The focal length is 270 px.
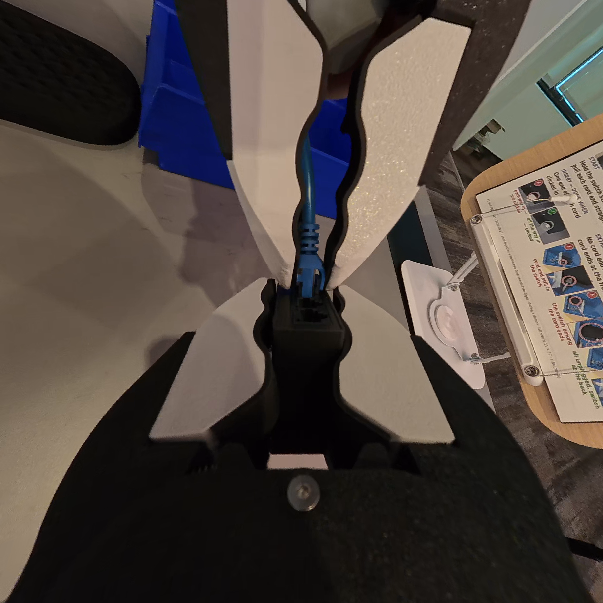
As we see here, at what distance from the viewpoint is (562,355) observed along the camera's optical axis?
274mm

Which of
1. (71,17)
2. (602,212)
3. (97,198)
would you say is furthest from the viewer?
(71,17)

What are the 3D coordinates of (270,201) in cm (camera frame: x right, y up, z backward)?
(-1.1, 3.5, -9.5)

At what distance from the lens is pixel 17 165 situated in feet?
0.777

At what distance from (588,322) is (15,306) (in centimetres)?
51.4

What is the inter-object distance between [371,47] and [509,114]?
4476 millimetres

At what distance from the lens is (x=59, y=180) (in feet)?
0.817

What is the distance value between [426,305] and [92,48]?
54.2cm

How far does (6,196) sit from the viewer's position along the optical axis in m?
0.225

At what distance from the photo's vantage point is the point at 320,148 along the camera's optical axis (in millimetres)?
470

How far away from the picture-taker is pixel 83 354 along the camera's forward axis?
21.3 cm

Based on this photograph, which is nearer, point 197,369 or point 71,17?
point 197,369

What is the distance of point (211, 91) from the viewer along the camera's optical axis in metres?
0.079

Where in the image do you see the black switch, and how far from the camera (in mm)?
(306, 339), 85 mm

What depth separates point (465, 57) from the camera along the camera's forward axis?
7.7cm

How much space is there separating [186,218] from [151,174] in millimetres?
60

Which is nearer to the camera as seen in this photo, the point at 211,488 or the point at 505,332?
the point at 211,488

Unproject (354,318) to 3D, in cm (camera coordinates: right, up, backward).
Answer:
(2.0, -0.7, -10.0)
